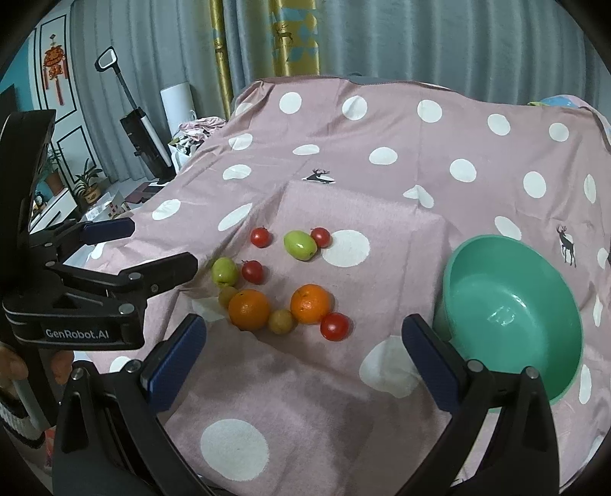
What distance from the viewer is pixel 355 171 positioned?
0.48 m

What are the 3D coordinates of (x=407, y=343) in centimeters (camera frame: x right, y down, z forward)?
(4.8, 4.6, 9.9)

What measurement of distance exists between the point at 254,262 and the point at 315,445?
8.75 inches

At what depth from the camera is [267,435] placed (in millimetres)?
159

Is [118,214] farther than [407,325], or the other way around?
[118,214]

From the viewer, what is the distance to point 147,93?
100.2cm

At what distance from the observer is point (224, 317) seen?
227mm

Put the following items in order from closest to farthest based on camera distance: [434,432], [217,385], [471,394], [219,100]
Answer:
[471,394]
[434,432]
[217,385]
[219,100]

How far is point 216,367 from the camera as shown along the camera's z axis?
198 mm

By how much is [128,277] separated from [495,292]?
1.187 ft

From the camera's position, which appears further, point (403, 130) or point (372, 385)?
point (403, 130)

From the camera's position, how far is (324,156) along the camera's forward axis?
0.55m

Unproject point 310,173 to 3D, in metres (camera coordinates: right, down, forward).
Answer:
(0.007, -0.161, 0.483)

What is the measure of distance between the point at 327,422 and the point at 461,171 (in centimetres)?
55.1

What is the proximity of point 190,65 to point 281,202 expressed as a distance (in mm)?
1188

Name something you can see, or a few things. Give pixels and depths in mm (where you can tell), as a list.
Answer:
- upright vacuum (141, 137): 1001 mm
- empty green bowl (511, 316)

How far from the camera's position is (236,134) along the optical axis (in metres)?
0.62

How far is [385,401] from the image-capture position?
0.499ft
